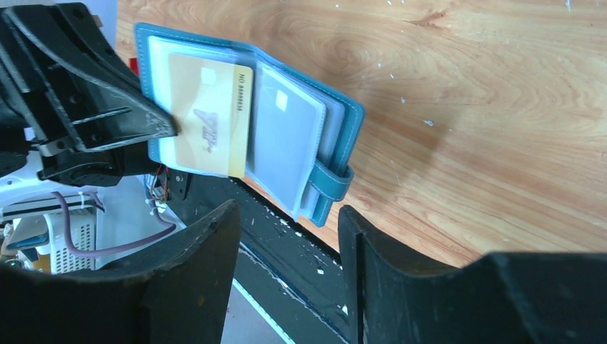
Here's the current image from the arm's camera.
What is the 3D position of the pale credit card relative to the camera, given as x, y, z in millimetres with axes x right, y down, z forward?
(-57, -55, 197)
